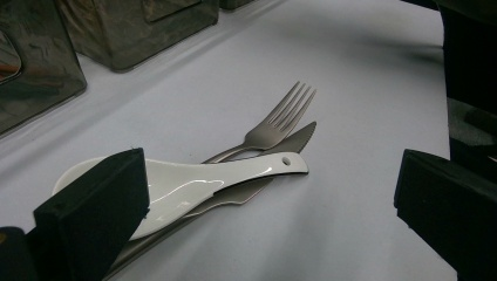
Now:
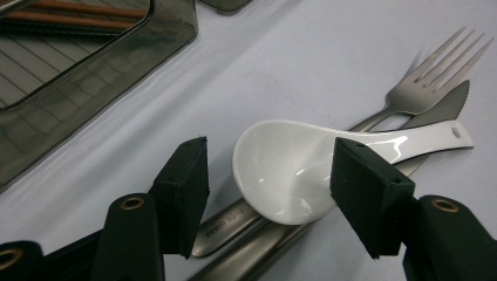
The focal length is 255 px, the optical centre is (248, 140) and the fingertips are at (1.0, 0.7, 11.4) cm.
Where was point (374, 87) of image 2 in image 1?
[237, 128]
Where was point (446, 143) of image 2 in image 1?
[274, 169]
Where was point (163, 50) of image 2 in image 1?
[45, 102]
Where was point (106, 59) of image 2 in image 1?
out of view
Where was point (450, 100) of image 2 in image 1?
[298, 137]
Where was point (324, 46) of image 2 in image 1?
[201, 96]
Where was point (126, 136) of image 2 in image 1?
out of view
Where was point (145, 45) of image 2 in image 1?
[23, 96]
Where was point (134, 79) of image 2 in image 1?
[8, 126]
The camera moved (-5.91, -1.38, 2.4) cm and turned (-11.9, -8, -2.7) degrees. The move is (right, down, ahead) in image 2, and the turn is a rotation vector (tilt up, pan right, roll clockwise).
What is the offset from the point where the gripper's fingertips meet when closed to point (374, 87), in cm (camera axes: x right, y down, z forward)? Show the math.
Match in image 1: (237, 128)
Lens distortion: small
With the camera's turn undone = (237, 128) rotated by (11.9, 8, 2.7) degrees = (275, 74)
Disparity in x = 275 - 374 = -99 px
Pixels from centre = 275 - 248 = 27 px
Depth = (focal length * move right - pixels from centre * move ahead) / disparity = (255 * (-5.91) - 27 * 2.4) / (-99) = (-1507.05 - 64.8) / (-99) = -1571.85 / (-99) = 15.9 cm
Right of the camera = (x - centre x) * depth / focal length = (374 - 248) * 15.9 / 255 = 7.9 cm
Down from the camera = (y - centre y) * depth / focal length = (87 - 140) * 15.9 / 255 = -3.3 cm
Offset = (right, down, depth) - fingertips = (7.9, -3.3, 15.9) - (1.0, 0.7, 11.4) = (6.9, -4.0, 4.5) cm
If I closed now, would that point be between the fingertips? no
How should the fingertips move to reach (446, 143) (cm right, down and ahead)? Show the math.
Match in image 1: (274, 169)
Lens distortion: small
With the camera's turn undone = (274, 169) rotated by (11.9, 8, 2.7) degrees = (311, 118)
Disparity in x = 311 - 446 = -135 px
Pixels from centre = 311 - 248 = 63 px
Depth = (focal length * move right - pixels from centre * move ahead) / disparity = (255 * (-5.91) - 63 * 2.4) / (-135) = (-1507.05 - 151.2) / (-135) = -1658.25 / (-135) = 12.3 cm
Right of the camera = (x - centre x) * depth / focal length = (446 - 248) * 12.3 / 255 = 9.6 cm
Down from the camera = (y - centre y) * depth / focal length = (143 - 140) * 12.3 / 255 = 0.1 cm
Offset = (right, down, depth) - fingertips = (9.6, 0.1, 12.3) - (1.0, 0.7, 11.4) = (8.6, -0.6, 0.9) cm
If I closed now, would that point be between the fingertips? no
